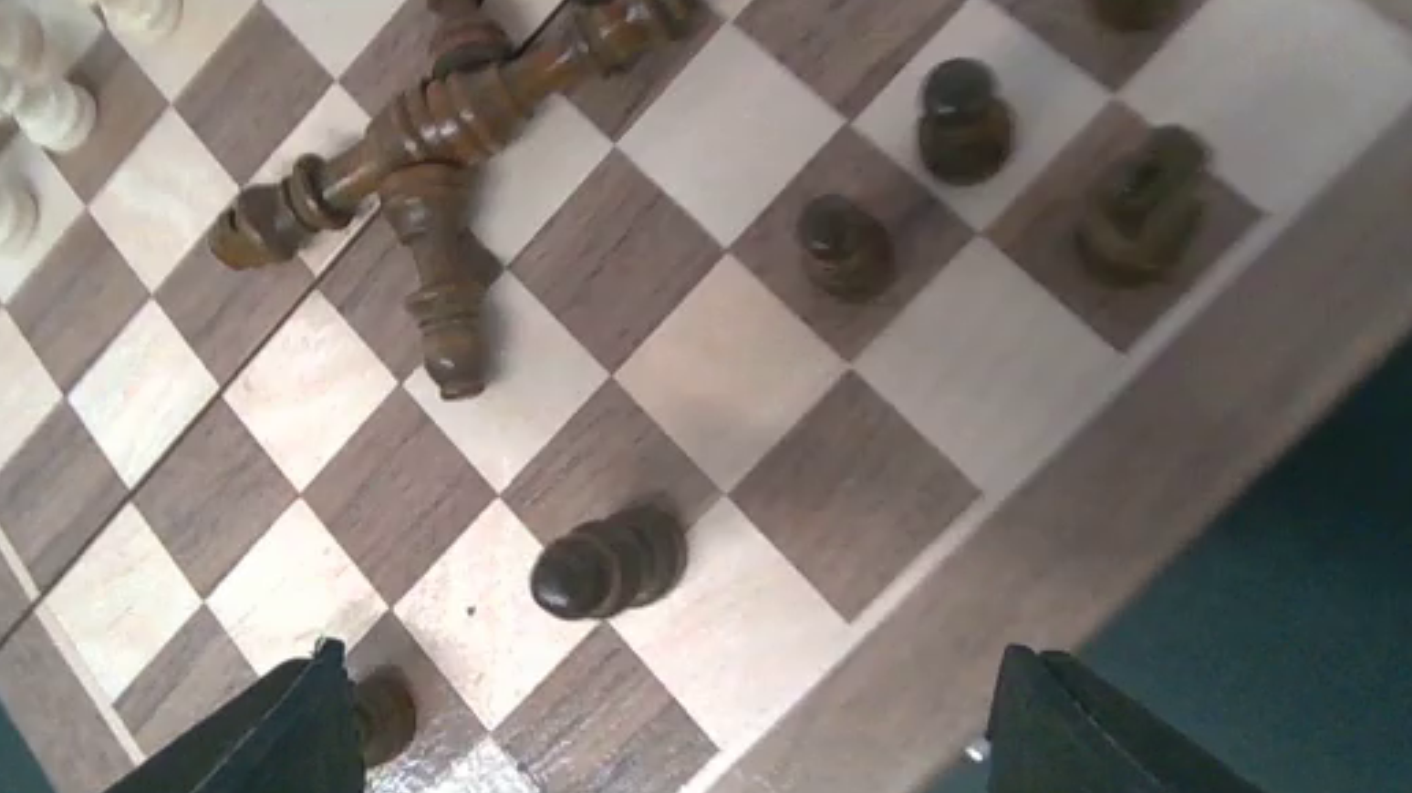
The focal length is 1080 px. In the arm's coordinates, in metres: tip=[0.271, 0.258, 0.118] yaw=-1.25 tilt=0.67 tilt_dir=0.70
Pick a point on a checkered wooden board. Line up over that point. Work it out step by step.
Checkered wooden board: pixel (220, 460)
Where the gripper would land: (818, 621)
Error right in the image: about -0.120 m
Error up in the image: about 0.029 m
Image right, in the arm's axes = (cos(yaw), sin(yaw)) = (cos(-1.25), sin(-1.25)) = (0.315, -0.949)
Image up, in the arm's axes = (-sin(yaw), cos(yaw)) = (0.949, 0.315)
Move = error right * image right + error up * image up = -0.120 * (0.315, -0.949) + 0.029 * (0.949, 0.315) = (-0.010, 0.123) m
Target = tip + move = (0.271, 0.258) + (-0.010, 0.123) = (0.261, 0.381) m
Distance to move = sqrt((-0.010)^2 + 0.123^2) = 0.123 m
Already lined up (within 0.02 m)? 0.123 >= 0.02, so no
